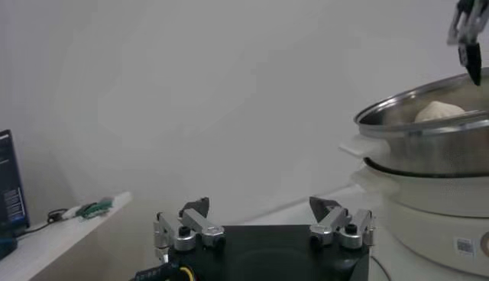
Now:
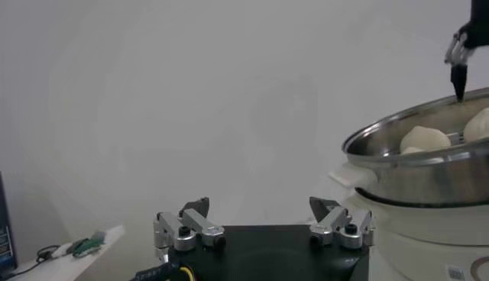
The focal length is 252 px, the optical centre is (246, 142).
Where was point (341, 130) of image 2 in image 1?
[353, 108]
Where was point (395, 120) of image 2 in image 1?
[412, 95]
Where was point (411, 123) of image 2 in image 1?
[428, 99]
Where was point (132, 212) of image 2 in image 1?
[139, 181]
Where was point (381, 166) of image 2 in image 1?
[394, 136]
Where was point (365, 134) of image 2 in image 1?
[379, 108]
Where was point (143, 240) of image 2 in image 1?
[149, 209]
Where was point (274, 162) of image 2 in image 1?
[282, 137]
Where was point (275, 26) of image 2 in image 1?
out of view
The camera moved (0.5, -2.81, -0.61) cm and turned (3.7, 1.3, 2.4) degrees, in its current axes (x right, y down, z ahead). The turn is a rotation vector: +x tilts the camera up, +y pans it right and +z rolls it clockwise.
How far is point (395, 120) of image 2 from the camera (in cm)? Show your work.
Same point in image 1: (412, 95)
Lens distortion: small
Without the rotation = (412, 95) rotated by (-3.7, -1.3, -2.4) degrees = (401, 106)
Shift in y = 106 - 120 = -14 px
Pixels from centre = 106 - 142 = -36 px
Depth = (focal length · move down - pixels from centre · move ahead) / shift = (252 · (-2.81) - (-36) · (-0.61)) / (-14) = (-708.12 - 21.96) / (-14) = -730.08 / (-14) = 52.1 cm
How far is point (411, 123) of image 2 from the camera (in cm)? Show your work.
Same point in image 1: (428, 99)
Lens distortion: small
Without the rotation = (428, 99) rotated by (-3.7, -1.3, -2.4) degrees = (416, 109)
Shift in y = 109 - 123 = -14 px
Pixels from centre = 109 - 142 = -33 px
Depth = (focal length · move down - pixels from centre · move ahead) / shift = (252 · (-2.81) - (-33) · (-0.61)) / (-14) = (-708.12 - 20.13) / (-14) = -728.25 / (-14) = 52.0 cm
